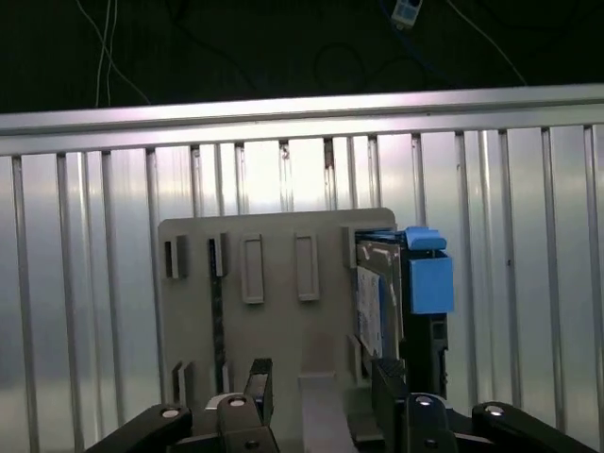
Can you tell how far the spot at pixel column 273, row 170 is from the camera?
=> 33 cm
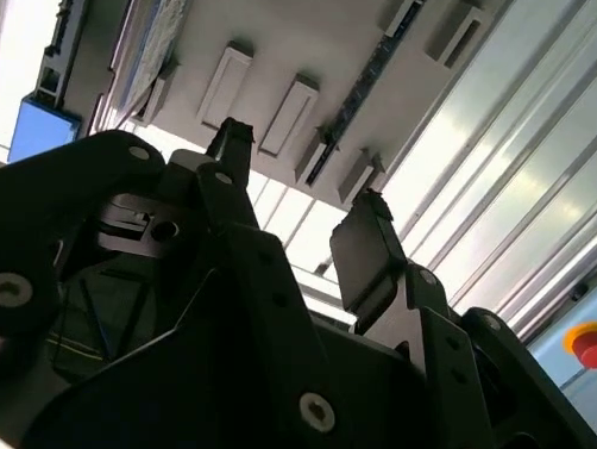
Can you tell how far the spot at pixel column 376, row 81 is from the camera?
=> 28 cm
